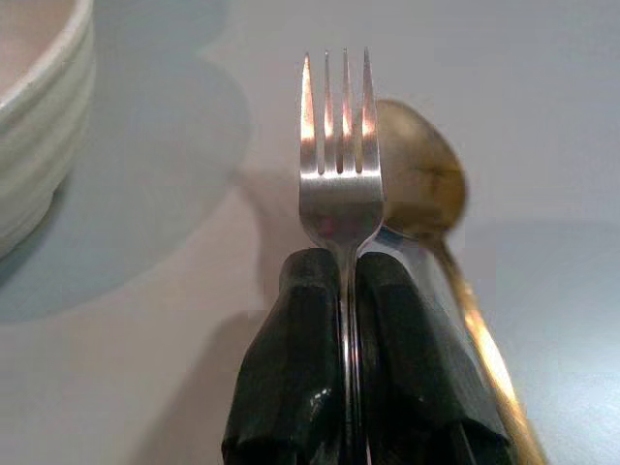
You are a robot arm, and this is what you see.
Query: Identify the one closer to the camera: point column 78, row 445 or the gold spoon located at column 417, row 174.
Options: the gold spoon located at column 417, row 174 | point column 78, row 445
Result: point column 78, row 445
Query: As seen in the photo, which lies farther from the camera: point column 503, row 170 or point column 144, row 388?
Options: point column 503, row 170 | point column 144, row 388
Result: point column 503, row 170
Query: How far are the gold spoon located at column 417, row 174 and the silver fork located at column 340, row 156 from each other?
Options: 0.031 m | 0.019 m
Result: 0.031 m
Query: Looking at this photo, what's the depth of the silver fork located at column 340, row 156?
Options: 0.505 m | 0.316 m | 0.123 m | 0.197 m
Result: 0.123 m
Query: What is the depth value of point column 372, row 217?
Options: 0.208 m | 0.113 m | 0.062 m
Result: 0.113 m
Query: Please report the distance between the lens and point column 528, row 124.
Options: 0.090 m | 0.163 m | 0.295 m
Result: 0.163 m
Query: Of the two, point column 545, row 170 and point column 214, row 327, which one is farther back?
Options: point column 545, row 170 | point column 214, row 327
Result: point column 545, row 170
